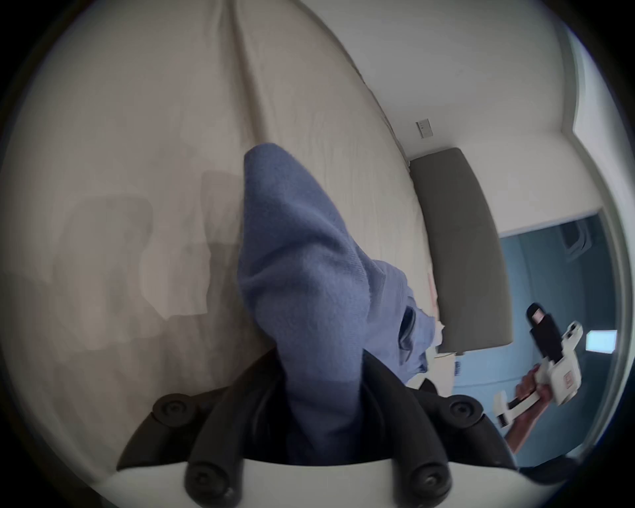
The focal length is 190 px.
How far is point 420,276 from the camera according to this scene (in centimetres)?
63.0

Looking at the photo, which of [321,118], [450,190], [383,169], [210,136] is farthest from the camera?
[450,190]

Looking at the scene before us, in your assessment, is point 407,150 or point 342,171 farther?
point 407,150

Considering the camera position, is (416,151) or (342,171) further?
(416,151)

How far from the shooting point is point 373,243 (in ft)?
0.96

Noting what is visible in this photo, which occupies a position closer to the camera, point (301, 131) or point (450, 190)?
point (301, 131)

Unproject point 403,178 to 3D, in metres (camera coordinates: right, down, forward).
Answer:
(0.406, -0.361, 0.787)

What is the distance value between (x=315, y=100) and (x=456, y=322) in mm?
1171

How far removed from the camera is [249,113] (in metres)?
0.13

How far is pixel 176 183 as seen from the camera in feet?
0.27

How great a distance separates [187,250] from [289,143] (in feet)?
0.47

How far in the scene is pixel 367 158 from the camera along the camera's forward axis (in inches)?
14.70

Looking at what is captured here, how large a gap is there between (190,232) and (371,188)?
1.088 ft

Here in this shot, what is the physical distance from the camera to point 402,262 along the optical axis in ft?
1.44

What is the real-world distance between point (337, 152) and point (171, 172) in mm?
230

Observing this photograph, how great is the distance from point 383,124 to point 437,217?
2.340 feet

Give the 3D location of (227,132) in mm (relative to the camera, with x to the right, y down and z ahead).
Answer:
(-68, -92, 111)

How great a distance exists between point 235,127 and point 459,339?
1.23 meters

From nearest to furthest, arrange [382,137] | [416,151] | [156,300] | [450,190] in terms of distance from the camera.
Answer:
1. [156,300]
2. [382,137]
3. [450,190]
4. [416,151]

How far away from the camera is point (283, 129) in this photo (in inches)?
6.37

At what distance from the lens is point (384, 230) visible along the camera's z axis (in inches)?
14.19

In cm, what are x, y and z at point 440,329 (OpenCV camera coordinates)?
(64.3, 39.2, 80.8)

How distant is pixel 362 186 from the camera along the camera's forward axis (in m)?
0.30
